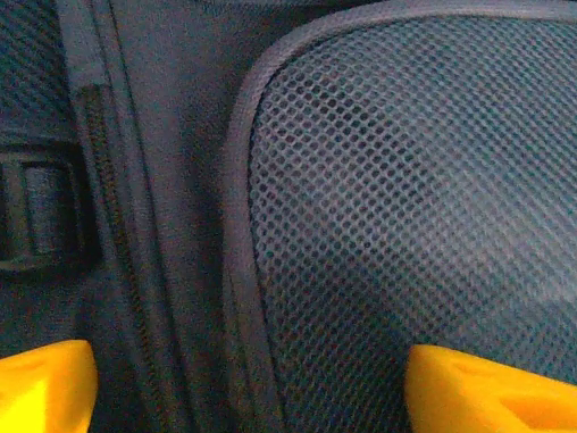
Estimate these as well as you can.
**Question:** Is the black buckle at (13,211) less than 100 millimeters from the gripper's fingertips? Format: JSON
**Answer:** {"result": true}

